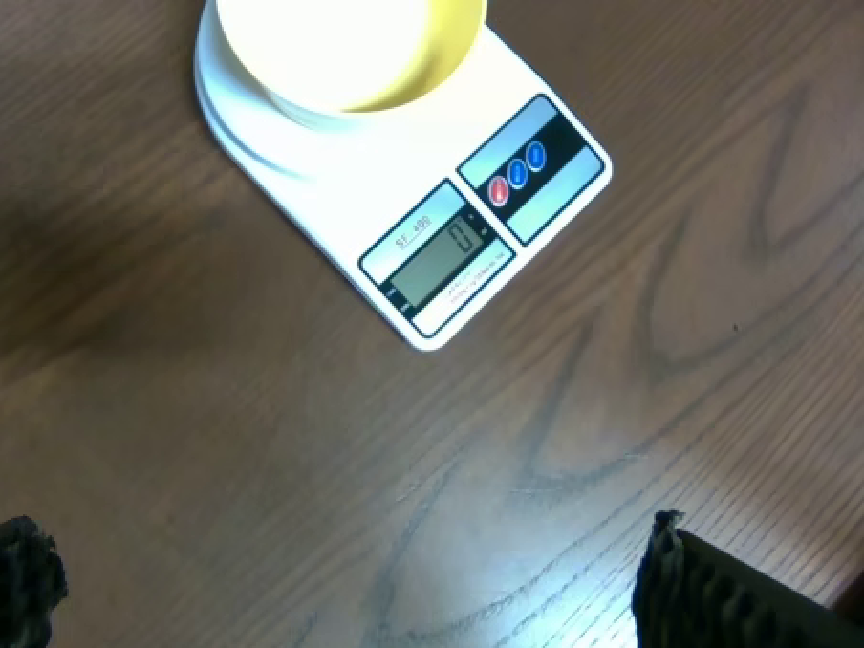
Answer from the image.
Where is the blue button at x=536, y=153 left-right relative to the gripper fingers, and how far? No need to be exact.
98 mm to the right or so.
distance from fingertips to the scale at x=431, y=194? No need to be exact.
Around 258 mm to the scale.
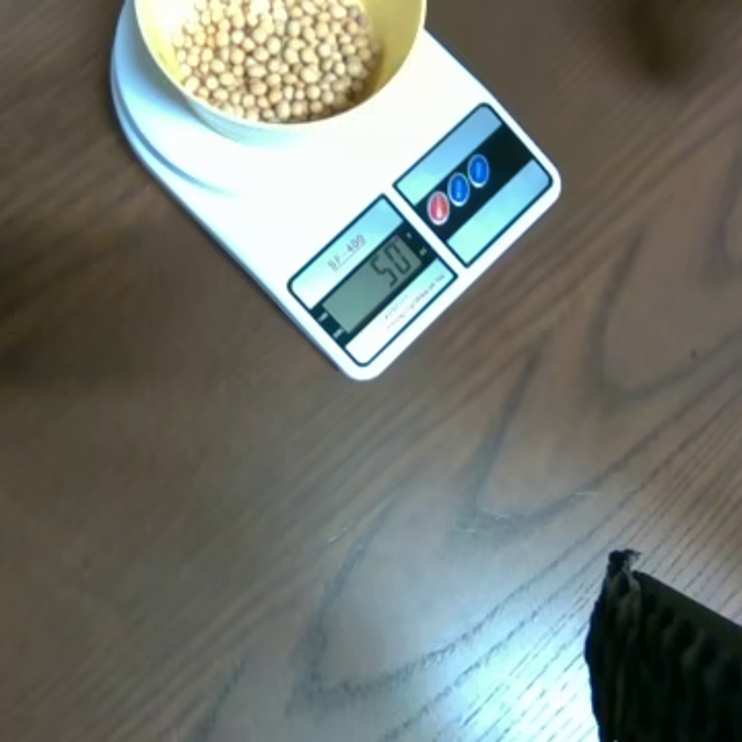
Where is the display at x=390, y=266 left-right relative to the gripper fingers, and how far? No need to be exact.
52 mm to the right or so.
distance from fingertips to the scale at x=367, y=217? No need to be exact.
Around 259 mm to the scale.
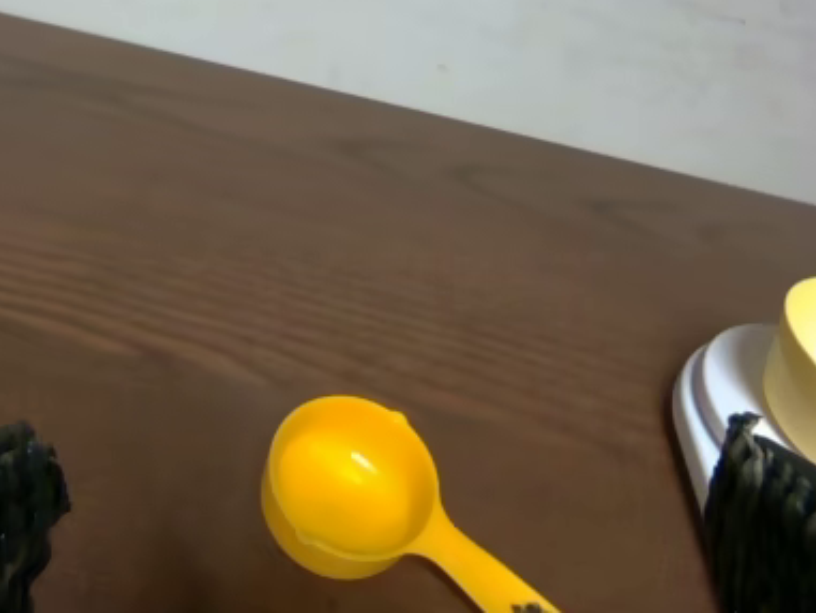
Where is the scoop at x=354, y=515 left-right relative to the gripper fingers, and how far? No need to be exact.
14 mm to the left or so.
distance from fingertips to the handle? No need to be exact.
Around 173 mm to the handle.
